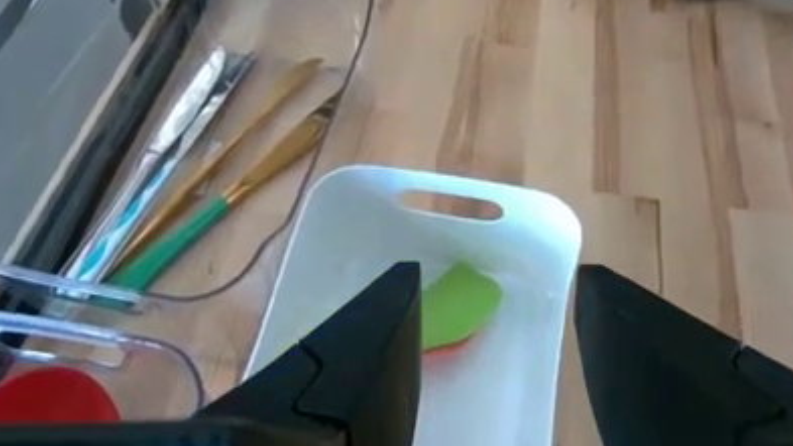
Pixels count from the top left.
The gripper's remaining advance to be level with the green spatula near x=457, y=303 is 21.3 centimetres.
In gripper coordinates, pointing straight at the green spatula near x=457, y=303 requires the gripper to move down.
